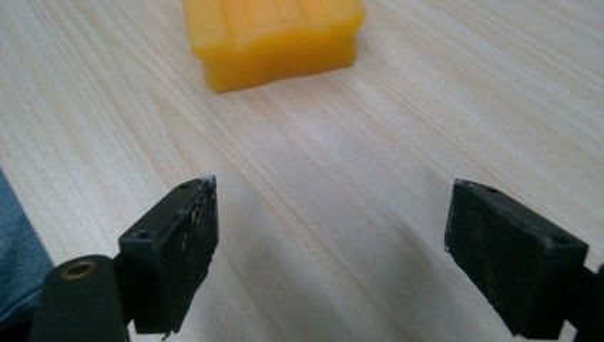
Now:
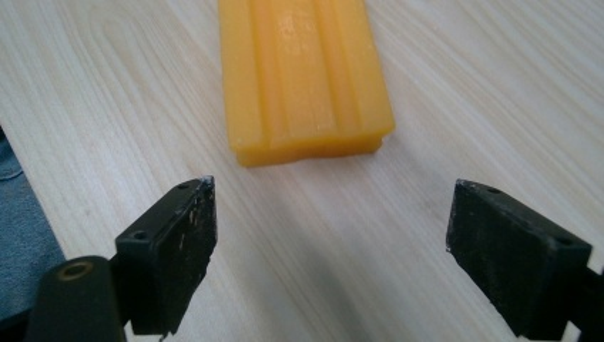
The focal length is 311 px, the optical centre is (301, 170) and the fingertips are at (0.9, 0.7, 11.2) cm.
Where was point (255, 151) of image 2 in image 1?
[220, 55]
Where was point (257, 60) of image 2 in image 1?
out of view
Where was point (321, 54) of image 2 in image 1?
out of view
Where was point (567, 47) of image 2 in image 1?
out of view
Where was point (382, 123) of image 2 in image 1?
[350, 10]
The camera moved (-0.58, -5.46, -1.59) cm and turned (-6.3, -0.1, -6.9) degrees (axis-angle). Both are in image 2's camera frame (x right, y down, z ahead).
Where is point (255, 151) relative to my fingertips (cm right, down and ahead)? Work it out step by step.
Same point in image 1: (220, 55)
Lens distortion: small
Corrected for the turn = (220, 55) rotated by (6.3, 0.1, 6.9) degrees = (234, 5)
Disparity in y = 5 − 151 = -146 px
Pixels from centre = 5 − 170 = -165 px
Depth = (focal length × move down − pixels from centre × move ahead) ÷ disparity = (311 × (-5.46) − (-165) × (-1.59)) ÷ (-146) = (-1698.06 − 262.35) ÷ (-146) = -1960.41 ÷ (-146) = 13.4 cm
Right of the camera = (x − centre x) × depth ÷ focal length = (255 − 301) × 13.4 ÷ 311 = -2.0 cm
Down from the camera = (y − centre y) × depth ÷ focal length = (151 − 170) × 13.4 ÷ 311 = -0.8 cm
Offset = (right, down, depth) − fingertips = (-2.0, -0.8, 13.4) − (0.9, 0.7, 11.2) = (-2.9, -1.5, 2.2) cm
Would the fingertips close on that exact spot? no
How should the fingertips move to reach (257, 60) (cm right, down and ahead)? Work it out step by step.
Same point in image 1: out of view, so can't triangulate
Estimated depth ≈ 14.0 cm
Right of the camera = (x − centre x) × depth ÷ focal length = (257 − 301) × 14.0 ÷ 311 = -2.0 cm
Down from the camera = (y − centre y) × depth ÷ focal length = (60 − 170) × 14.0 ÷ 311 = -5.0 cm
Offset = (right, down, depth) − fingertips = (-2.0, -5.0, 14.0) − (0.9, 0.7, 11.2) = (-2.9, -5.7, 2.8) cm
Would the fingertips close on that exact spot? no
